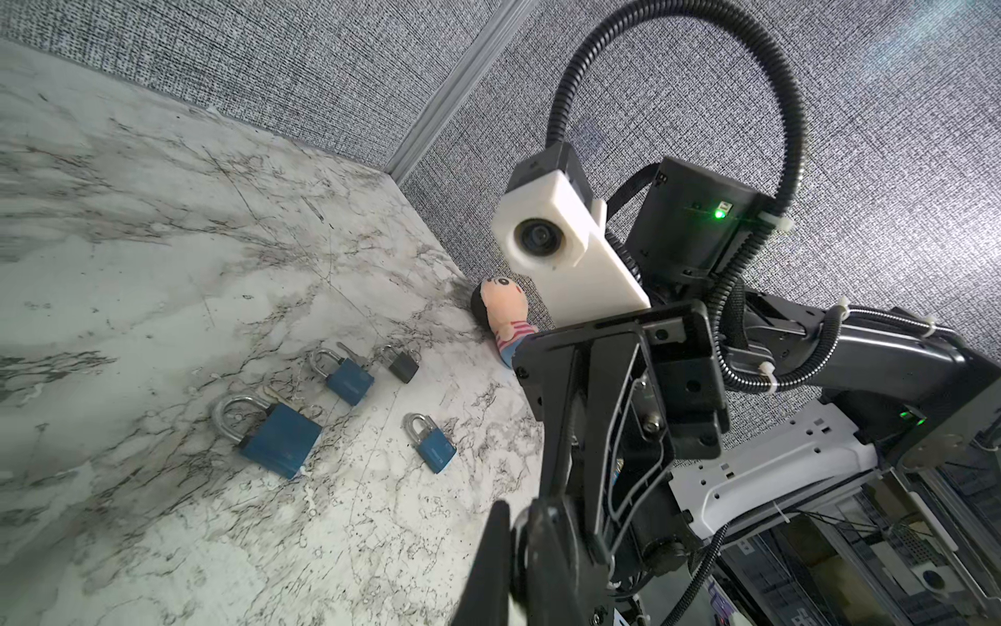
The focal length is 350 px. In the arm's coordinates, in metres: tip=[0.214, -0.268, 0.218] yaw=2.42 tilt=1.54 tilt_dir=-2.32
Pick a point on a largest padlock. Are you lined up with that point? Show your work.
Largest padlock: at (279, 436)
Going straight down, the gripper lands at: (513, 523)
Error right in the picture ~ -0.047 m
Error up in the picture ~ 0.133 m
Picture right, in the arm's axes = (cos(yaw), sin(yaw)) = (cos(2.42), sin(2.42)) = (-0.751, 0.661)
Picture up, in the arm's axes = (-sin(yaw), cos(yaw)) = (-0.661, -0.751)
Move = error right * picture right + error up * picture up = -0.047 * (-0.751, 0.661) + 0.133 * (-0.661, -0.751) = (-0.053, -0.131) m
New position = tip + move = (0.214, -0.268) + (-0.053, -0.131) = (0.161, -0.399) m
Length of the move = sqrt((-0.053)**2 + (-0.131)**2) = 0.141 m
Lined up (within 0.02 m)? 0.141 >= 0.02, so no
